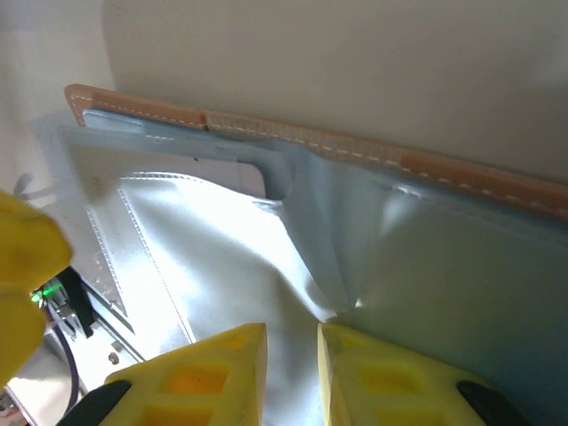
### What is the depth value of the point at (x=314, y=56)?
62 mm

### Distance of the point at (x=314, y=56) relative to the point at (x=155, y=271)?
95 mm

### Of the point at (x=92, y=304) and the point at (x=71, y=56), which has the smaller depth?
the point at (x=71, y=56)

### Can you tell me which is farther away, the point at (x=369, y=148) or the point at (x=155, y=271)?
the point at (x=155, y=271)

